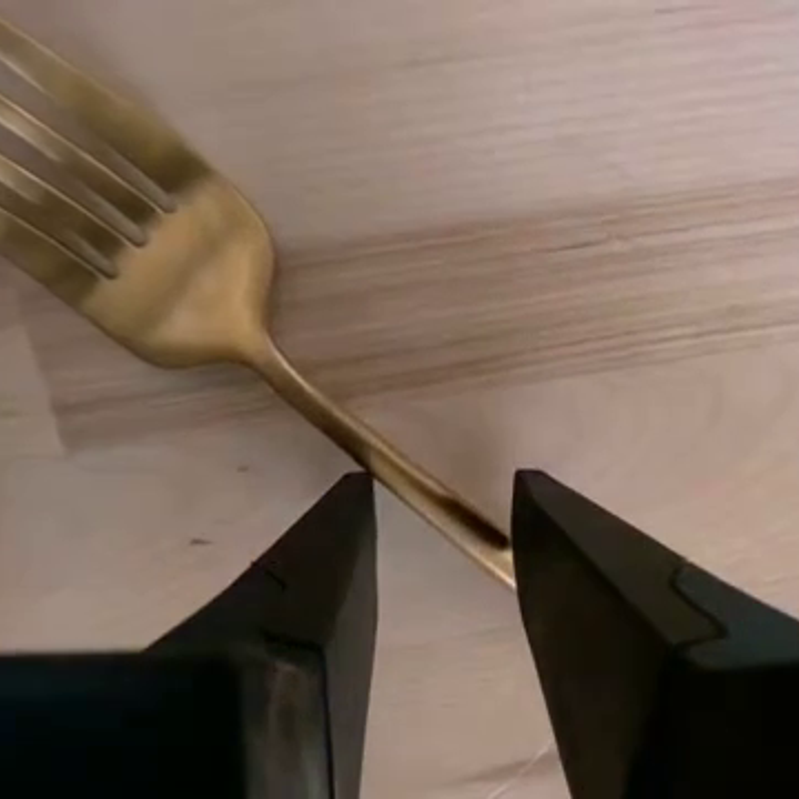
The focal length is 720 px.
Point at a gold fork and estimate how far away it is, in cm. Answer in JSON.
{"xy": [136, 234], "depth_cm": 9.9}
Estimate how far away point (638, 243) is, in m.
0.108
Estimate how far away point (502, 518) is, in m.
0.122
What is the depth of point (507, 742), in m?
0.139
